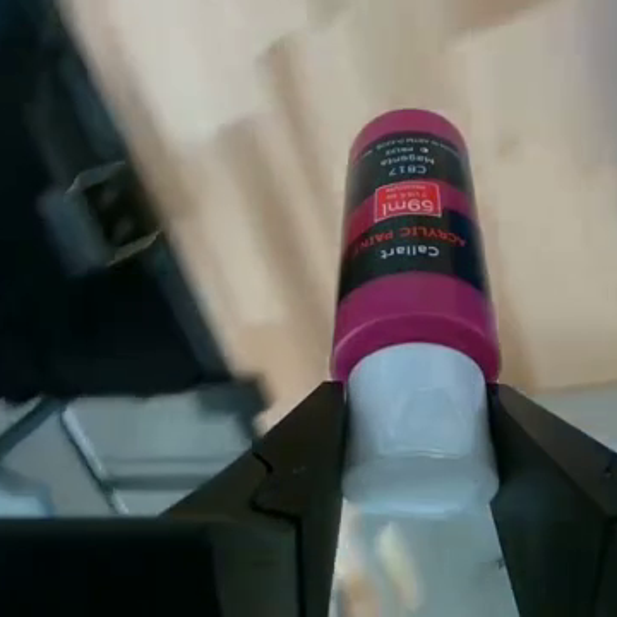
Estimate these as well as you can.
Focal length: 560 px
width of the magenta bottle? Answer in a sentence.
That'd be about 0.030m.
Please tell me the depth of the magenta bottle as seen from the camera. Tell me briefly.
About 0.101m.
